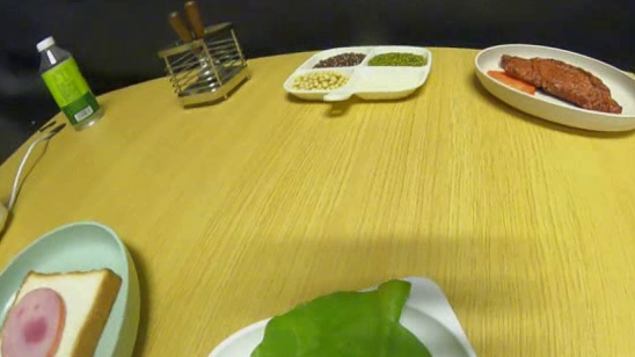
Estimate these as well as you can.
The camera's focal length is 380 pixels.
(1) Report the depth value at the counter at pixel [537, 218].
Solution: Approximately 21.5 cm
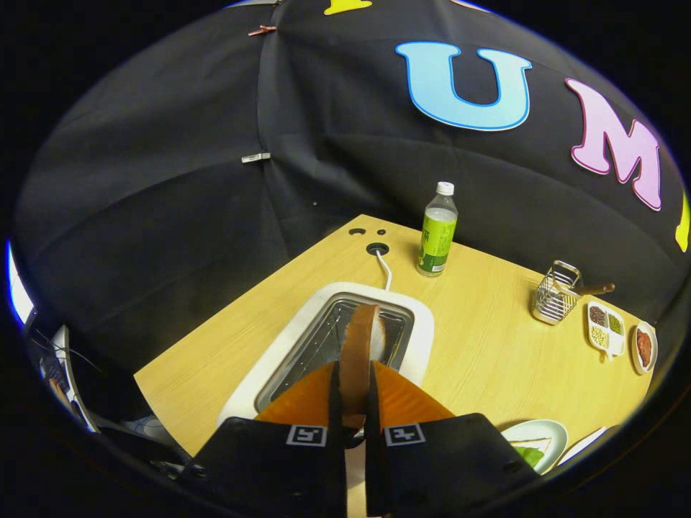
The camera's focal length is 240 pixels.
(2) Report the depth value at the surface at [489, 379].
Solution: Approximately 25.5 cm
